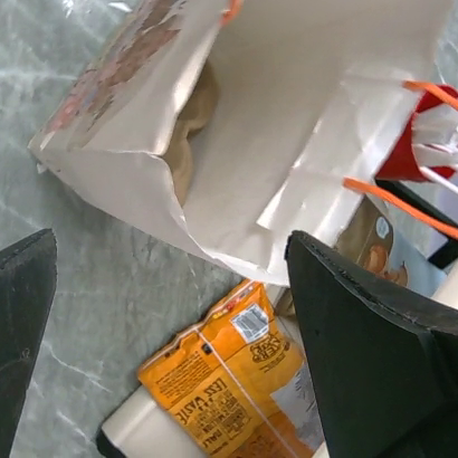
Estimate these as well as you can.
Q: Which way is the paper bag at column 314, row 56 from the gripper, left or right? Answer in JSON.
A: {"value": "right"}
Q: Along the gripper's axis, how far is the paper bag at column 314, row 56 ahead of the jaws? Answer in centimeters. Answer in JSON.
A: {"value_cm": 20.5}
